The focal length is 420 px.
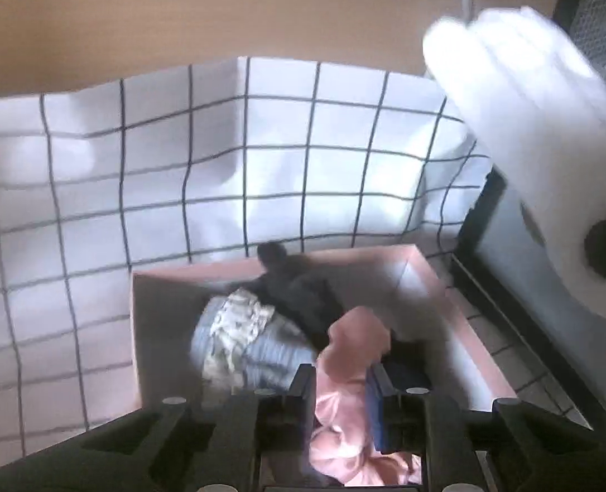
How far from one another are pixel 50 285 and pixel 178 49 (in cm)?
17.6

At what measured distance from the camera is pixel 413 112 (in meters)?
0.290

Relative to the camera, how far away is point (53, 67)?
8.24 inches

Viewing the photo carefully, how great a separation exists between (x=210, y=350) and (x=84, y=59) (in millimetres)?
192

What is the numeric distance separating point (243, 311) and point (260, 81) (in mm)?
158

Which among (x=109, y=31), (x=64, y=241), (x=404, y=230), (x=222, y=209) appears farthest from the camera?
(x=404, y=230)

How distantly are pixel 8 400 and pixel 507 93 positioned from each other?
315 mm

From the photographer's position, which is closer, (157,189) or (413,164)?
(157,189)

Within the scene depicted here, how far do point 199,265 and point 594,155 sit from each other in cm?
21.0

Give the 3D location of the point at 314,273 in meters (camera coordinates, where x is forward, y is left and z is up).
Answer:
(0.268, -0.007, -0.017)

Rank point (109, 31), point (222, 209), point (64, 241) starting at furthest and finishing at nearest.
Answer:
point (222, 209)
point (64, 241)
point (109, 31)

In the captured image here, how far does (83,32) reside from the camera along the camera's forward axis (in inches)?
8.08

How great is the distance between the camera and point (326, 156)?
1.036ft

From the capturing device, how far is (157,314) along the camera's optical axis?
21.8 centimetres

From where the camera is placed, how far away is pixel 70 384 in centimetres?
23.5

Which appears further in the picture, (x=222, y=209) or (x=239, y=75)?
(x=222, y=209)

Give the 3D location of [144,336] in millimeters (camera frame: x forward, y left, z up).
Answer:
(202, 83, -45)

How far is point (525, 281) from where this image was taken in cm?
30.6

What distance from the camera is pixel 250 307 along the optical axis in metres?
0.216

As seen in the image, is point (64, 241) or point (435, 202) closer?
point (64, 241)

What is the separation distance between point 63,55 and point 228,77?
0.112 m

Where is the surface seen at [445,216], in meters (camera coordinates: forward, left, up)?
(0.377, -0.133, 0.029)

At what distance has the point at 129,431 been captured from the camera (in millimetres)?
76
